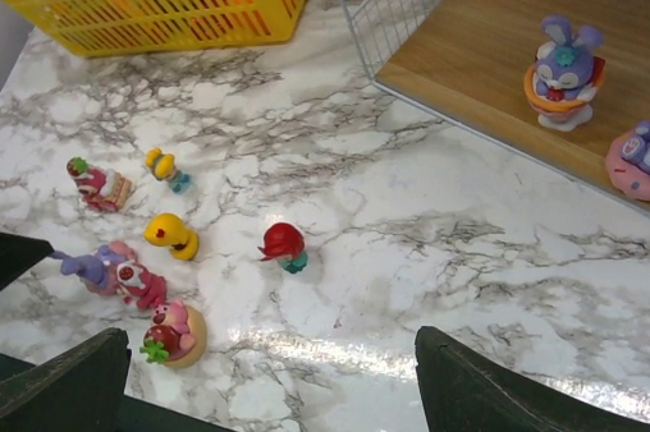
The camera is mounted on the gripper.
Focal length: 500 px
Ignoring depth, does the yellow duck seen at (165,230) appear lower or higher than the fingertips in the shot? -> higher
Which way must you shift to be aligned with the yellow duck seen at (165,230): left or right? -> left
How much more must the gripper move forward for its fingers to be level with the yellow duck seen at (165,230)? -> about 26 cm
